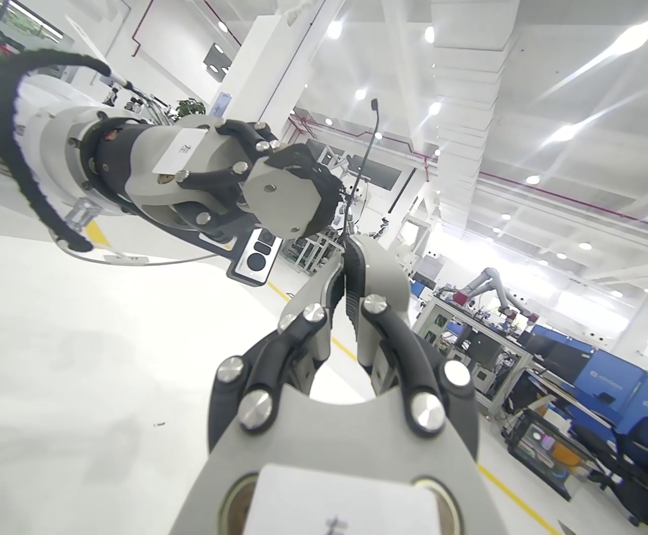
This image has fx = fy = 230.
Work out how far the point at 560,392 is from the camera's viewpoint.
The point at 560,392 sits about 2.336 meters away.
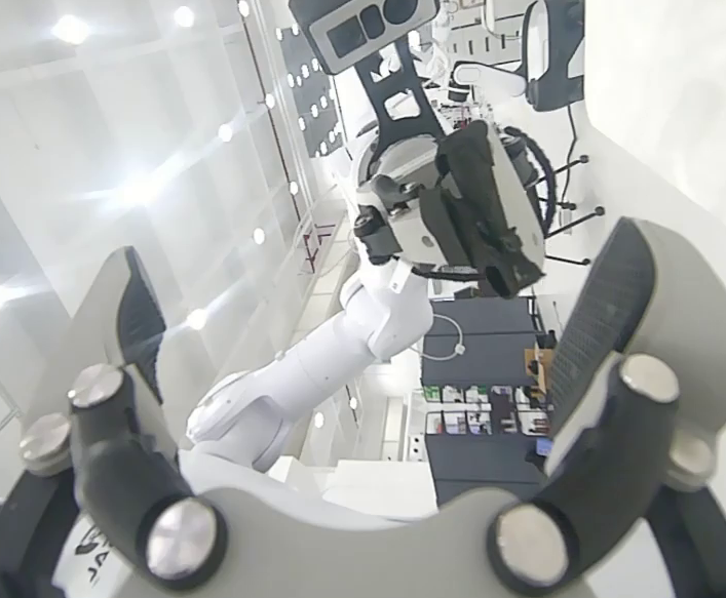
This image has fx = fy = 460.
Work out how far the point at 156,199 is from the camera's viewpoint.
The point at 156,199 sits about 5.800 meters away.
